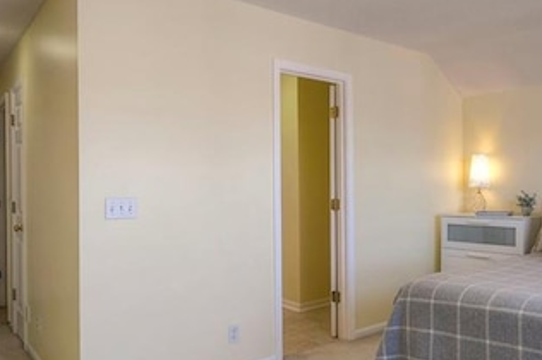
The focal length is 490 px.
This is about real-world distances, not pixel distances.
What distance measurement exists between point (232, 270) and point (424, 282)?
118 cm

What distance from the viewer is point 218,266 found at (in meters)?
3.00

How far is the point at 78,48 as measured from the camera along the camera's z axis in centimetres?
260

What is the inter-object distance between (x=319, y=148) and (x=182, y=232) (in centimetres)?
215

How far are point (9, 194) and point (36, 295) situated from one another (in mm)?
1350

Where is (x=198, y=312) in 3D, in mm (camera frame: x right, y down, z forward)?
(-390, 757, 2912)

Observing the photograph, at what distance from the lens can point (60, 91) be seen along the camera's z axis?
290cm

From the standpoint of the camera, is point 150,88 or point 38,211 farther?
point 38,211

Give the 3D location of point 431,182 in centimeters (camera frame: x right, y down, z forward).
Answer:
(141, 2, 412)

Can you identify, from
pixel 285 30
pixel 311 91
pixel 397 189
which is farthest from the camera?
pixel 311 91

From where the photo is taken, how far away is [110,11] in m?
2.67

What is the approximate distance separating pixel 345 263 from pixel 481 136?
1.80 metres

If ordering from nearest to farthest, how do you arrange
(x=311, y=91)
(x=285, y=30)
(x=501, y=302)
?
(x=501, y=302) → (x=285, y=30) → (x=311, y=91)

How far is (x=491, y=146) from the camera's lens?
417 centimetres

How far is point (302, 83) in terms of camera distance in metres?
4.66

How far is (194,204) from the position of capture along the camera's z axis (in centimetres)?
292

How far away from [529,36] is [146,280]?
3.05 m

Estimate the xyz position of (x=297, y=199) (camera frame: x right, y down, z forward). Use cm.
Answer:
(28, 18, 460)

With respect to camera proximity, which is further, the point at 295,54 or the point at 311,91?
the point at 311,91

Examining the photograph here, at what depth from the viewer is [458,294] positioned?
7.26 feet

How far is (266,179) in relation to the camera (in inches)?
126

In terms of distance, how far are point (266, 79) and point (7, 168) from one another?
258 cm
